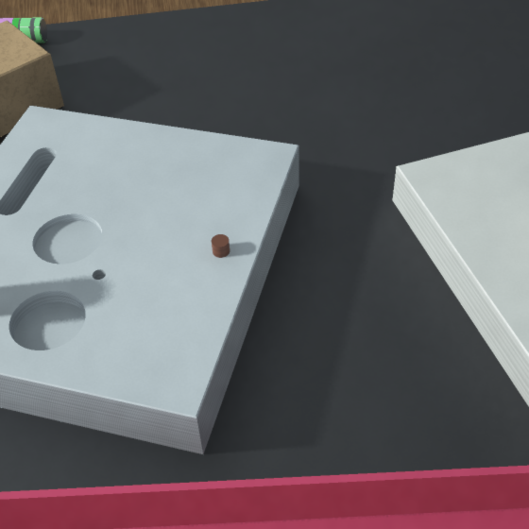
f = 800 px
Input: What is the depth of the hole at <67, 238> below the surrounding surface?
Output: around 0.4 centimeters
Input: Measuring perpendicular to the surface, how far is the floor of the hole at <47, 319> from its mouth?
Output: around 0.7 centimeters
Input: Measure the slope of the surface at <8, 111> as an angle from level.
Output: around 90 deg
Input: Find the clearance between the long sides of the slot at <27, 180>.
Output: around 1.1 centimeters
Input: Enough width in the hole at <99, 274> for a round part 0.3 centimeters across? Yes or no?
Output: yes
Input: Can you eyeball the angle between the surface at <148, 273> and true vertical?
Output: around 90 deg
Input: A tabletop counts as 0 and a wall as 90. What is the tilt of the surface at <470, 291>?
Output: around 90 deg
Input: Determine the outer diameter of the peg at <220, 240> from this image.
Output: around 0.7 centimeters
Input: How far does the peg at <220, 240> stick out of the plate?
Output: around 0.6 centimeters
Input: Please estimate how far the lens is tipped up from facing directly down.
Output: around 42 deg
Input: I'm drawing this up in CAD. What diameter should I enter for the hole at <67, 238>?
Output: around 2.9 centimeters
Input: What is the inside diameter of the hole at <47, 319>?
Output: around 2.9 centimeters
